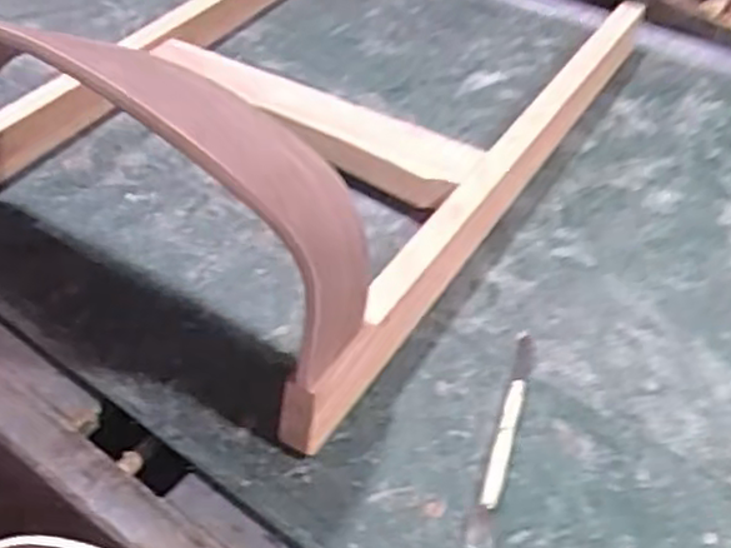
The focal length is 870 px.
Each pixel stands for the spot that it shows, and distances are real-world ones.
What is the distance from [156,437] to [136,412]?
0.029m

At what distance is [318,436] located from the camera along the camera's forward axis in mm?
674

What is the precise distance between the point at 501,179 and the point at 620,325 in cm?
17.7

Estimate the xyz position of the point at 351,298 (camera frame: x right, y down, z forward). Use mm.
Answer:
(-11, 18, 657)

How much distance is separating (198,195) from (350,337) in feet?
1.031

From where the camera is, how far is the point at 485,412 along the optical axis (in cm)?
71.6

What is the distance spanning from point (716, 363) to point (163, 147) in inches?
23.22

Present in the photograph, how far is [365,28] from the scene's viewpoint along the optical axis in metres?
1.107

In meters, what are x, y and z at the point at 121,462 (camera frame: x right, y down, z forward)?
(-0.198, 0.153, 0.701)

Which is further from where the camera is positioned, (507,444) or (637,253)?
(637,253)

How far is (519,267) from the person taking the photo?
32.58 inches

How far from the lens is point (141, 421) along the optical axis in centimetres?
70.8

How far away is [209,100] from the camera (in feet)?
2.133

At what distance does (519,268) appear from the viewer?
0.828 metres

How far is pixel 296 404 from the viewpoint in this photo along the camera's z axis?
66.6cm

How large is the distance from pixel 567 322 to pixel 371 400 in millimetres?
190

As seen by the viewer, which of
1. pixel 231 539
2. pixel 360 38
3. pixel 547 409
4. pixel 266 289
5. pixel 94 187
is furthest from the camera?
pixel 360 38

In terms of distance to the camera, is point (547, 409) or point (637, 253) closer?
point (547, 409)

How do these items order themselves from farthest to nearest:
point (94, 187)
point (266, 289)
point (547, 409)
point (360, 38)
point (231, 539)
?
1. point (360, 38)
2. point (94, 187)
3. point (266, 289)
4. point (547, 409)
5. point (231, 539)

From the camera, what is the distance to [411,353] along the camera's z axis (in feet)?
2.462

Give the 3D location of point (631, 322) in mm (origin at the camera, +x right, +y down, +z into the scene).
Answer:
(235, 42, 779)

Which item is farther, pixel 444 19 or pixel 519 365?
pixel 444 19

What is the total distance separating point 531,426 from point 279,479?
20.6 centimetres
